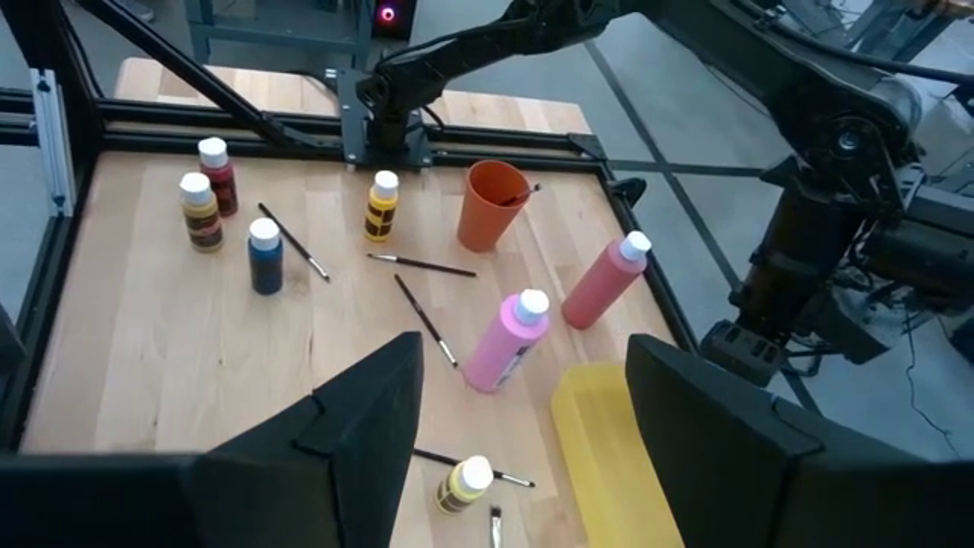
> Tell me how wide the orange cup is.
roughly 2.7 in
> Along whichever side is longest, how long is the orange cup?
roughly 4.7 in
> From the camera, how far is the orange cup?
roughly 25.5 in
